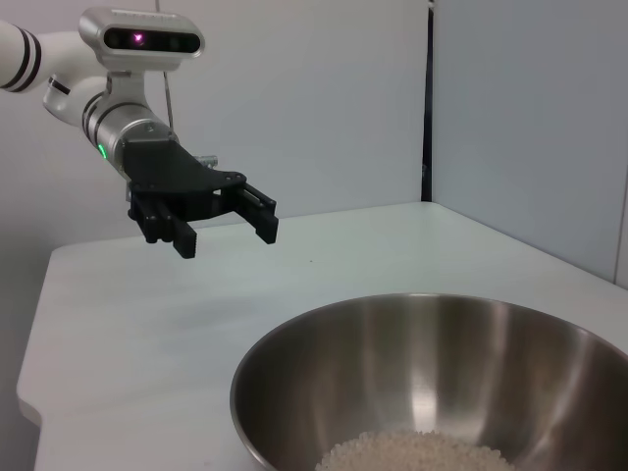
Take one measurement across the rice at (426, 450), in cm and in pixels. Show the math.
Physical span ≈ 10.6 cm
Edge pixels: (332, 450), (497, 450)
Span in the image = 497 − 332 = 165 px
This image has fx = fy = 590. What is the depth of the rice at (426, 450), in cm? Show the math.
Depth = focal length × physical span / span in the image = 590 × 10.6 / 165 = 37.9 cm
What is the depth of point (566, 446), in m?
0.35
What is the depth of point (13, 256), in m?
0.83
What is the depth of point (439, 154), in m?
0.98
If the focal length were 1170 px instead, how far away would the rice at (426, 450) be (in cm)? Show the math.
Depth = focal length × physical span / span in the image = 1170 × 10.6 / 165 = 75.2 cm
